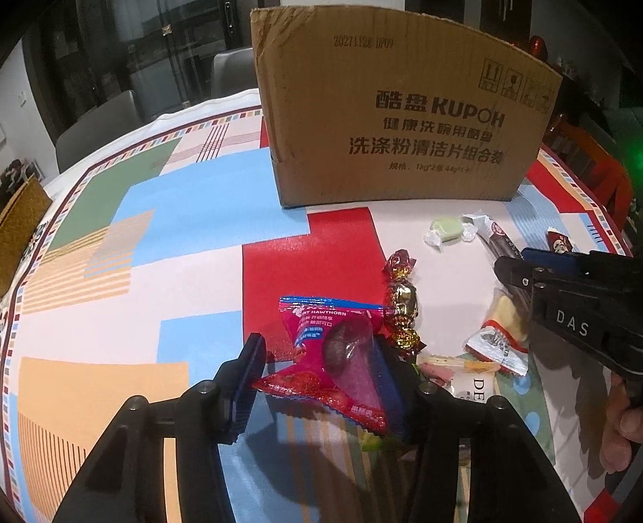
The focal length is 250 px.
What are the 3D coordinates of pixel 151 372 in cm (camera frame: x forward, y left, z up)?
(12.2, 10.8, -6.8)

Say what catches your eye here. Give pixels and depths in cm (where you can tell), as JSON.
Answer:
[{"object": "red hawthorn packet", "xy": [315, 324], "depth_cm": 10.9}, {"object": "wicker basket", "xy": [12, 242]}, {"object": "pale yellow packet", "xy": [500, 324], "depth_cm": 12.3}, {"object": "cardboard box", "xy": [401, 118], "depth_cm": 13.9}, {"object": "gold-and-red foil candy", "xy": [401, 300], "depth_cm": 12.8}]

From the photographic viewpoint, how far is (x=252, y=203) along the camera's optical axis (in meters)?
0.206

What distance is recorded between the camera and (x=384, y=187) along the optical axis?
0.188 metres

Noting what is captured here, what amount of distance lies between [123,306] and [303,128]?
184 mm

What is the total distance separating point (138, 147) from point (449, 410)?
1.812ft

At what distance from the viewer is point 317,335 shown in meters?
0.102

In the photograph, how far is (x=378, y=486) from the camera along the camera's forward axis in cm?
8.5

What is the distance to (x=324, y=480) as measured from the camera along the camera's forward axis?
0.293 ft

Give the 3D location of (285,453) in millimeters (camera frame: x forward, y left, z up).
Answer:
(98, 17, -95)

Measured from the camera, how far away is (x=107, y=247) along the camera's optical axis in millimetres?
190

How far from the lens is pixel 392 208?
195 mm

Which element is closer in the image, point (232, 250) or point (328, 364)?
point (328, 364)

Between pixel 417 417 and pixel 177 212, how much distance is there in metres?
0.241

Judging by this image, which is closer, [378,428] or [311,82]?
[378,428]

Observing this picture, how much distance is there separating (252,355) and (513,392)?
153 mm

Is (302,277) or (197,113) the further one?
(197,113)

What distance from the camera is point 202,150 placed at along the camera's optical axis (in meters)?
0.287
